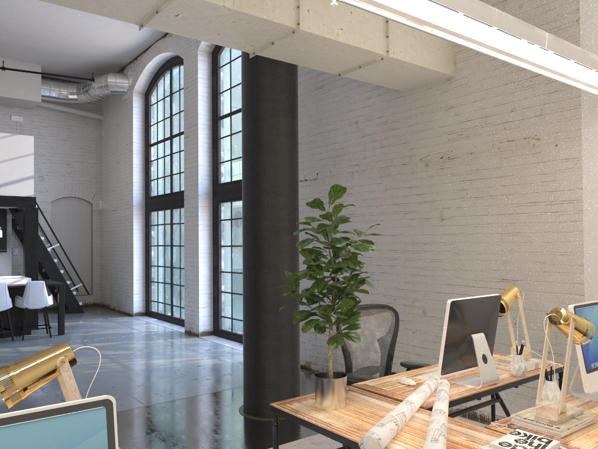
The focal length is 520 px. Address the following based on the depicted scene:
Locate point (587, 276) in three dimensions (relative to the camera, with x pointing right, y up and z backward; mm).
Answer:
(2064, -370, -3741)

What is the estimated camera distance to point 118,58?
11.1 meters

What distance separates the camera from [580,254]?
149 inches

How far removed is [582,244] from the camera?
12.4 ft

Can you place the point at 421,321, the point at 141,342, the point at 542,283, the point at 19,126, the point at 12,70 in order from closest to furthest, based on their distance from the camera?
the point at 542,283 → the point at 421,321 → the point at 141,342 → the point at 12,70 → the point at 19,126

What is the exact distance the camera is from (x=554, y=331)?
3.92m

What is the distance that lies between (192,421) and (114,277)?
8136 millimetres

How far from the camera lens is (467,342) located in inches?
113

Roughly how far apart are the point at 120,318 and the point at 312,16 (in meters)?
8.71

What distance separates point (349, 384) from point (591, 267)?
6.36 ft

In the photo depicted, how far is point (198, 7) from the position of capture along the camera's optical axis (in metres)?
3.27

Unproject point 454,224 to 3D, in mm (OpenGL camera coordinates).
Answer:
(1383, -3, -4642)

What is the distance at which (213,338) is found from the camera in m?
8.48

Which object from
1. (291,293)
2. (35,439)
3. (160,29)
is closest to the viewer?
(35,439)

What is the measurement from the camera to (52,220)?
483 inches

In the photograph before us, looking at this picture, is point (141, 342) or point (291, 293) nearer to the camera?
point (291, 293)

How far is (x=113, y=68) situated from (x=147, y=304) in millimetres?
5279

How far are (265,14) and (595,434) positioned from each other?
296 cm

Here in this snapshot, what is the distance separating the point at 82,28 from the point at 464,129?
305 inches

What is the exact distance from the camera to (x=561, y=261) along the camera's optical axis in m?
3.89

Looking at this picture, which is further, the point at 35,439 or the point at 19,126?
the point at 19,126

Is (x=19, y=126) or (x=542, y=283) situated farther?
(x=19, y=126)

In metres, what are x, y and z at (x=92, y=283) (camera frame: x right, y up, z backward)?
(-5.04, -1.45, -12.75)
